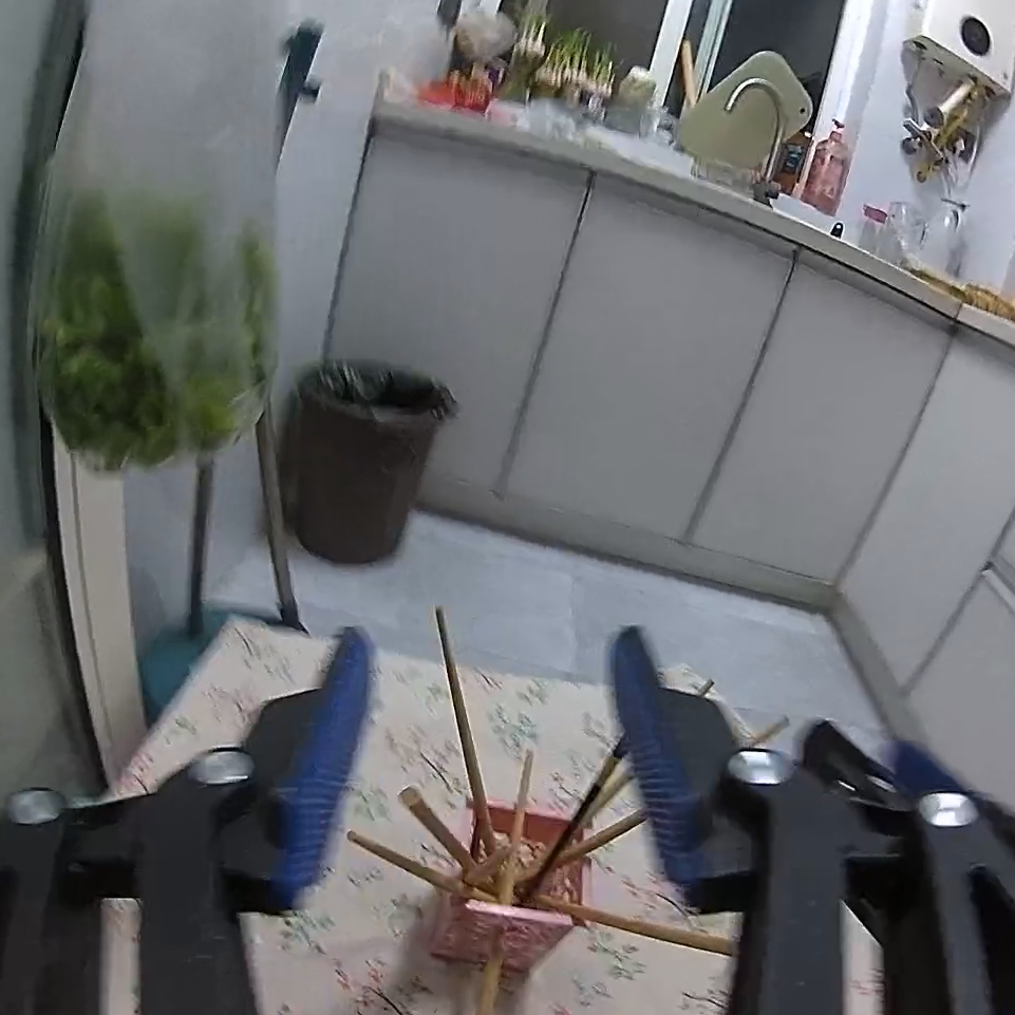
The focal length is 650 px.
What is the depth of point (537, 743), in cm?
51.0
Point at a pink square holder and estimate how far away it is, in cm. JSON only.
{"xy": [509, 931], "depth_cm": 29.8}
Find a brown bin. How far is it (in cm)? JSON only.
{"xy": [364, 461], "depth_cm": 102.1}
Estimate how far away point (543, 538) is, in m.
1.35
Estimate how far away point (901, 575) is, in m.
1.11
